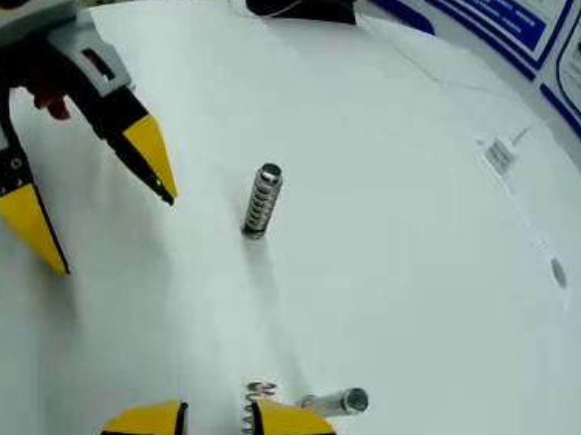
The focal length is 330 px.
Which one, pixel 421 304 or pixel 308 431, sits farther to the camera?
pixel 421 304

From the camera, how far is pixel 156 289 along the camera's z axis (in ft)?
0.57

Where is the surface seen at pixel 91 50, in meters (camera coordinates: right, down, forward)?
(-0.101, -0.096, 0.136)

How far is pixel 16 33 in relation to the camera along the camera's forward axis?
100 millimetres

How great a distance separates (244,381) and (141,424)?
0.09m

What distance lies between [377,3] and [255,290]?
10.517 ft

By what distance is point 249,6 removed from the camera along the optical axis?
0.51m

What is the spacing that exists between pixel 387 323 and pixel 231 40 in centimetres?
39.9

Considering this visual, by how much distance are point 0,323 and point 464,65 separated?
38.05 inches

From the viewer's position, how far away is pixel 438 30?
2.08m

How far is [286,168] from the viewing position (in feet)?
0.86

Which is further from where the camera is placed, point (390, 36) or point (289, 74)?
point (390, 36)

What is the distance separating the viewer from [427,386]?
18.3 centimetres

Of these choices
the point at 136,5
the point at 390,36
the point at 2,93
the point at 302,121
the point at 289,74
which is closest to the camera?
the point at 2,93

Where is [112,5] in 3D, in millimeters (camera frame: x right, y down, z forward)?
(-306, -421, 456)

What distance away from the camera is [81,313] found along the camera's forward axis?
0.495 ft

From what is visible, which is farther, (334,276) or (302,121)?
(302,121)

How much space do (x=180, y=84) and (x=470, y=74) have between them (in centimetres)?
69.6

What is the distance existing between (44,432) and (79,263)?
0.11 metres

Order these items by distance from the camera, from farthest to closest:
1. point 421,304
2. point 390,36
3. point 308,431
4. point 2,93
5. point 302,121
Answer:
point 390,36, point 302,121, point 421,304, point 2,93, point 308,431

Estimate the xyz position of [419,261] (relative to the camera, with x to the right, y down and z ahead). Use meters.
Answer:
(0.104, 0.032, 0.243)

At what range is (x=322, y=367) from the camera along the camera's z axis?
0.17 meters

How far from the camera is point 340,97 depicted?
362mm
